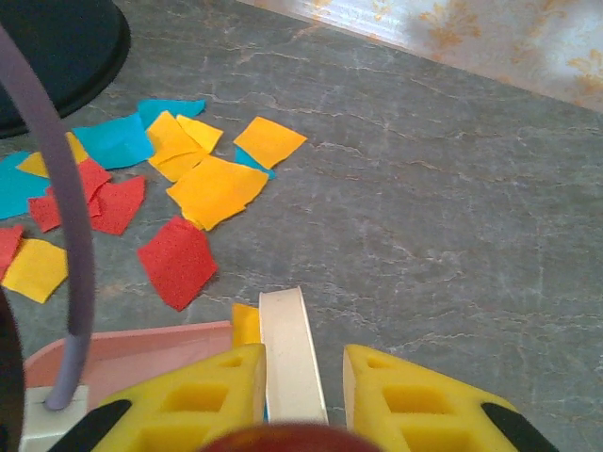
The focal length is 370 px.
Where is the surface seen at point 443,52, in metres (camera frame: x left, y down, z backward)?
(-0.143, -0.177, -0.380)

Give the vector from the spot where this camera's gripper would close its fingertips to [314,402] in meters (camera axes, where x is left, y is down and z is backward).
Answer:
(-0.003, 0.037, -0.054)

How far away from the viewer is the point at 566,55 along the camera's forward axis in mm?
331

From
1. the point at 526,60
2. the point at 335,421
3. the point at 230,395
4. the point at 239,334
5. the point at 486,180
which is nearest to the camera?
the point at 230,395

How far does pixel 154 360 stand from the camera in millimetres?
245

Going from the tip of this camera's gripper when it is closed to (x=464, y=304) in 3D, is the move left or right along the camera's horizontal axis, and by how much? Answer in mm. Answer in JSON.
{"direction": "right", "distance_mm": 116}

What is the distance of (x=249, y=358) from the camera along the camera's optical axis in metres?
0.081

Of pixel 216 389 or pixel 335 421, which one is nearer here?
pixel 216 389

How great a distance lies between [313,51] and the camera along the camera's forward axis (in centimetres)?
38.8

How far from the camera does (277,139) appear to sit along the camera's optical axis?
13.04 inches

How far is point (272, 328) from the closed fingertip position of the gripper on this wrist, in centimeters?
7.4

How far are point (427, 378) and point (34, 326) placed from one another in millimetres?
286

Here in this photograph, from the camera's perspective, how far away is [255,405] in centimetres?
7.6

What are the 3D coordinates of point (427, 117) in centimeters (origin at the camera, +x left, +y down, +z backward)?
(-11.6, -10.0, -34.8)

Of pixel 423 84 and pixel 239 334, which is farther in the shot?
pixel 423 84

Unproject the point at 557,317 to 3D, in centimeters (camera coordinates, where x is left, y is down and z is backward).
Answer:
(-18.2, 6.8, -26.3)

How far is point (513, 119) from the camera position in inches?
13.73

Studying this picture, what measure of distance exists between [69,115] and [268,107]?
188mm

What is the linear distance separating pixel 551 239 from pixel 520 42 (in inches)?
7.40

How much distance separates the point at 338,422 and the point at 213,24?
0.409 meters

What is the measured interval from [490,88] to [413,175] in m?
0.140

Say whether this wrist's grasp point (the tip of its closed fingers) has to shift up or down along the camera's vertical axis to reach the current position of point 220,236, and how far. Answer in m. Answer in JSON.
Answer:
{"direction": "up", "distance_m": 0.024}

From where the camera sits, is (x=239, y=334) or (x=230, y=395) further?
(x=239, y=334)

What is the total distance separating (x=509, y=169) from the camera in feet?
1.056

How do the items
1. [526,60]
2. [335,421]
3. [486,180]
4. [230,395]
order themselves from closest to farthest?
[230,395] → [335,421] → [486,180] → [526,60]

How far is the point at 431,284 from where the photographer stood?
273 millimetres

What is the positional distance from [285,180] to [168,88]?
16.1cm
